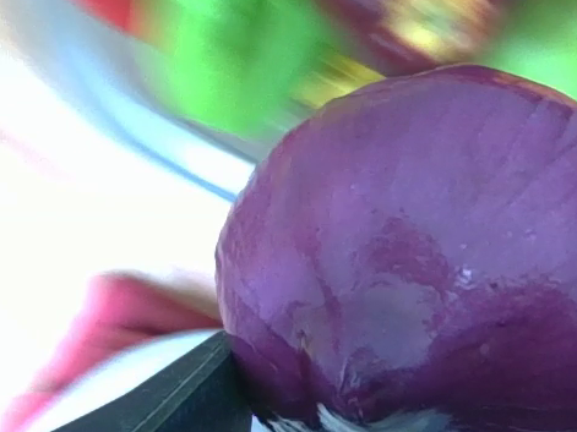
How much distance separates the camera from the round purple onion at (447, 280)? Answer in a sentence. The camera sees the round purple onion at (447, 280) at a depth of 103 millimeters.
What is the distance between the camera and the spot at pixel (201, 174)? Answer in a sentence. The estimated depth of the spot at pixel (201, 174) from the camera is 288 millimeters.
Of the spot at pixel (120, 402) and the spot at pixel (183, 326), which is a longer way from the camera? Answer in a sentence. Checking the spot at pixel (120, 402) against the spot at pixel (183, 326), the farther from the camera turns out to be the spot at pixel (183, 326).
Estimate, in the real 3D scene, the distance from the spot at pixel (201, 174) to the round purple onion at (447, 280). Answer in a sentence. Measured in 3D, the distance from the spot at pixel (201, 174) to the round purple onion at (447, 280) is 193 millimeters.
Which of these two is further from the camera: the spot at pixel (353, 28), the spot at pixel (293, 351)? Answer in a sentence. Ranking the spot at pixel (353, 28) and the spot at pixel (293, 351) by depth, the farther comes out as the spot at pixel (353, 28).
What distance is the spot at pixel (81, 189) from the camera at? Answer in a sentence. The spot at pixel (81, 189) is at a depth of 383 millimeters.
